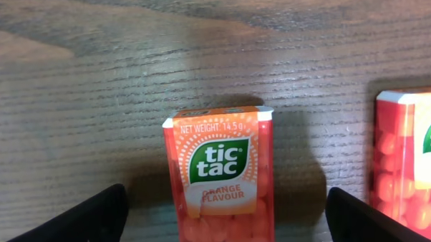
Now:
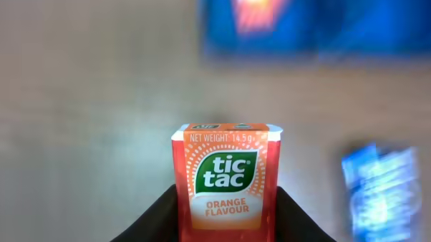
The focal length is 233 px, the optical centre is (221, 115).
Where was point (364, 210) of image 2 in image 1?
out of view
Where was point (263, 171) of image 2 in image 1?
moved
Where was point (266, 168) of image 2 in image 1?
moved
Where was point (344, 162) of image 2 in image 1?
out of view
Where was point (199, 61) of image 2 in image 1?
out of view
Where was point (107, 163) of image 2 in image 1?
[283, 69]
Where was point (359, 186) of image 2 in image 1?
out of view
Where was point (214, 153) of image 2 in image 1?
moved
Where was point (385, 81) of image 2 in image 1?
out of view
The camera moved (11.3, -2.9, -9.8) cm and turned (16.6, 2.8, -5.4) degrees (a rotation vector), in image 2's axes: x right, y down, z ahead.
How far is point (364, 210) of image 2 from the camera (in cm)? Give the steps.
Same point in image 1: out of view, so can't triangulate
Depth: about 19.8 cm
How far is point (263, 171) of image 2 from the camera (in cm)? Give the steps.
Same point in image 1: it moved, so can't triangulate
Depth: about 7.6 cm
